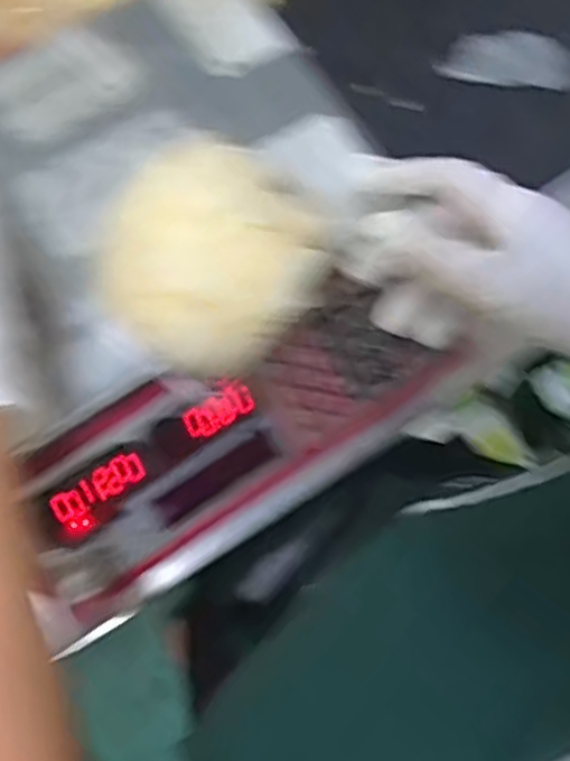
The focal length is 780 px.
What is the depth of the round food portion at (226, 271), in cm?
39.4
